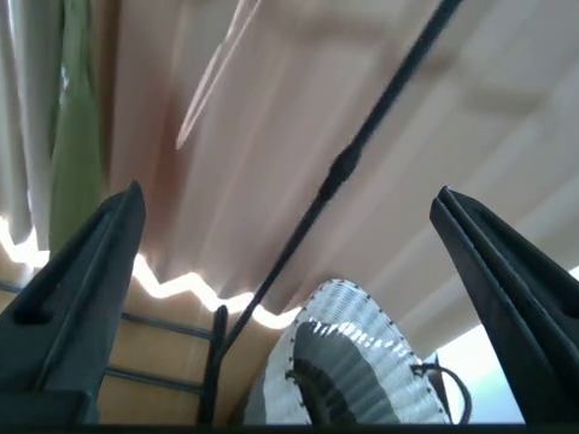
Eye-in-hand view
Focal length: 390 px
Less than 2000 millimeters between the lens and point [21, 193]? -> Yep.
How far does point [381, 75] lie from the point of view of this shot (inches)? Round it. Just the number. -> 29
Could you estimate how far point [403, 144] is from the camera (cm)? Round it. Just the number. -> 85
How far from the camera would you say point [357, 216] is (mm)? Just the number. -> 1019
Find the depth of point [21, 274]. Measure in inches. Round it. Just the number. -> 41
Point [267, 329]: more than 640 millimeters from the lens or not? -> Yep.
